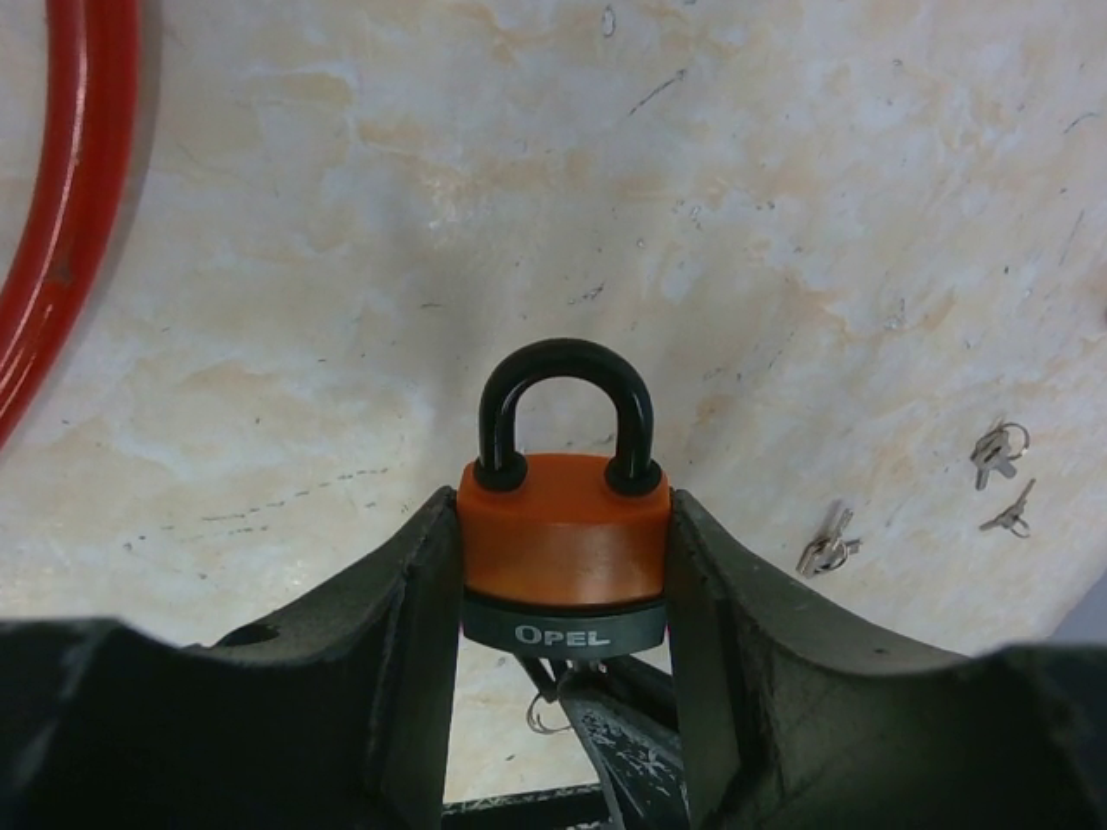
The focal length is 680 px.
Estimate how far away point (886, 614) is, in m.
0.40
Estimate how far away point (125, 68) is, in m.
0.12
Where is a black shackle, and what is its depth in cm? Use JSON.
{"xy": [632, 474], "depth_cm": 13.0}
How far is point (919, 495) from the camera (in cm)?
34.4
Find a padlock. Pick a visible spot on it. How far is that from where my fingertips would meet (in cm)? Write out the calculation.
Where the fingertips would meet: at (566, 503), depth ≈ 14.9 cm
Padlock: at (563, 531), depth ≈ 12.7 cm
Forward = object depth − fingertip depth = 12.7 − 14.9 = -2.2 cm
Right of the fingertips ≈ -0.1 cm
Down from the fingertips ≈ 0.3 cm
Total distance = √(forward² + right² + down²) = √((-2.2)² + (-0.1)² + 0.3²) = 2.2 cm
